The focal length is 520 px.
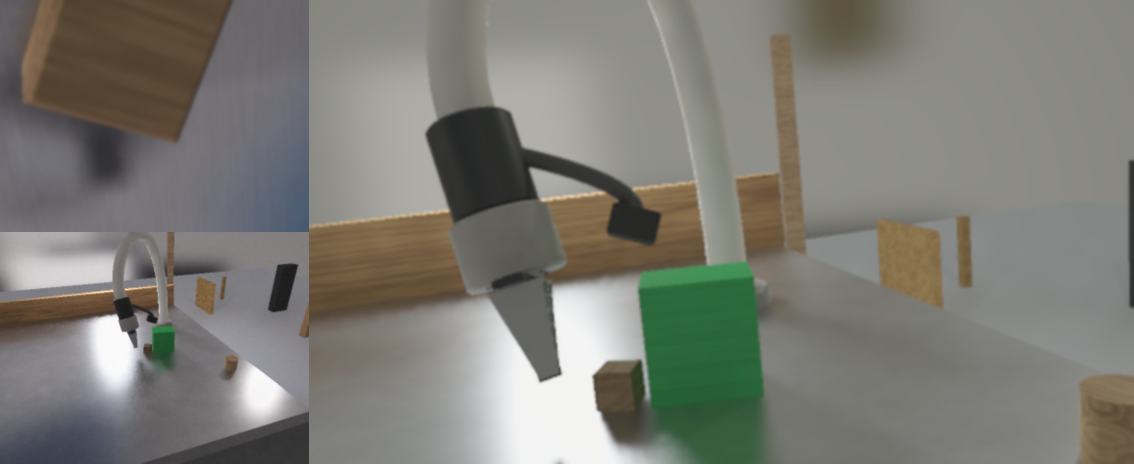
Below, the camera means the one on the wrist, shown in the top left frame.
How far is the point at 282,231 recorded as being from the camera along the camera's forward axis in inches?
5.95

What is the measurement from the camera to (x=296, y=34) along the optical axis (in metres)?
0.131

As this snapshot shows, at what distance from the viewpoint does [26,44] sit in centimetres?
11.6

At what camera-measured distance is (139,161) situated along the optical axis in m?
0.133

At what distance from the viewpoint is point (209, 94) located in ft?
0.430

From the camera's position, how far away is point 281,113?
138 millimetres

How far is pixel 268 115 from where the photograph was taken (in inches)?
5.40

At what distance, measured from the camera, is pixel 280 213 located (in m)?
0.149

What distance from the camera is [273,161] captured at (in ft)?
0.467
